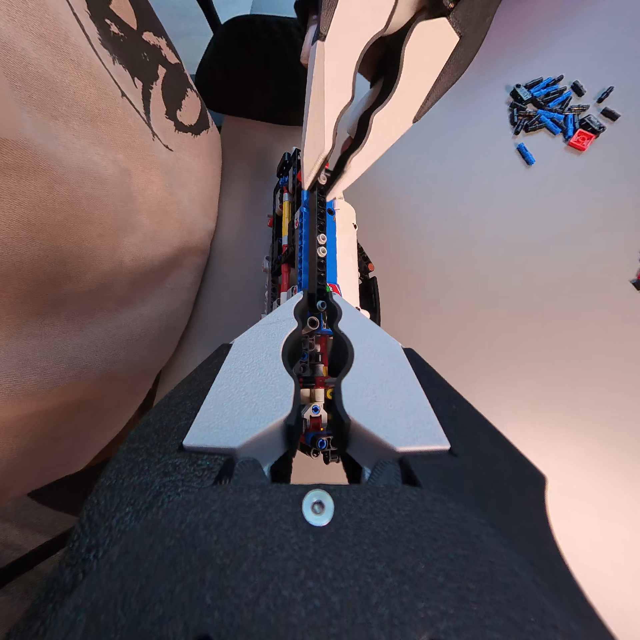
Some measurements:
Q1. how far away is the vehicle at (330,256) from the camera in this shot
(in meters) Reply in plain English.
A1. The distance from the camera to the vehicle at (330,256) is 0.17 meters.

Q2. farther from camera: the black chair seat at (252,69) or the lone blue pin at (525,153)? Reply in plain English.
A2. Out of the black chair seat at (252,69) and the lone blue pin at (525,153), the one further from the camera is the black chair seat.

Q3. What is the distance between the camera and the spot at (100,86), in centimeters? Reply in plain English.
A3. The estimated depth of the spot at (100,86) from the camera is 19 centimeters.

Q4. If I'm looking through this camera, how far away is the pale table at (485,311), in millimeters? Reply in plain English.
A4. From the lens, the pale table at (485,311) is about 243 millimeters away.

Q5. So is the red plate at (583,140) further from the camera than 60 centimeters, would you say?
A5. no

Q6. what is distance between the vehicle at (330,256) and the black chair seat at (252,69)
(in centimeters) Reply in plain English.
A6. The vehicle at (330,256) and the black chair seat at (252,69) sit about 30 centimeters from each other.

